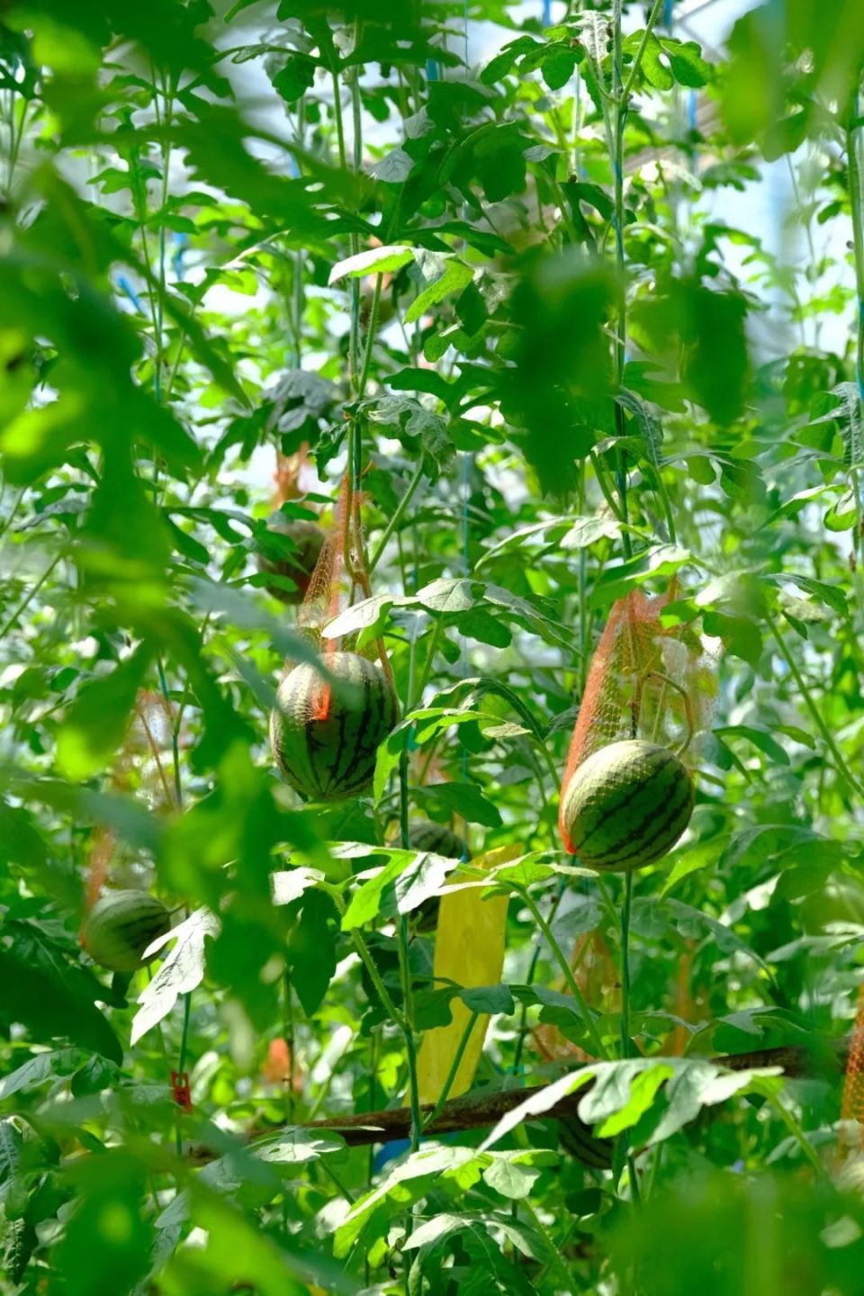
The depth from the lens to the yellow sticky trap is two hundred seventy-two centimetres.
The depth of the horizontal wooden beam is two hundred seventy-four centimetres.
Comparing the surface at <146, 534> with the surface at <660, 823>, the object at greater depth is the surface at <660, 823>.
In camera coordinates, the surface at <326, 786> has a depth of two hundred sixty-six centimetres.
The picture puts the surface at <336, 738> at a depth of two hundred sixty-one centimetres.
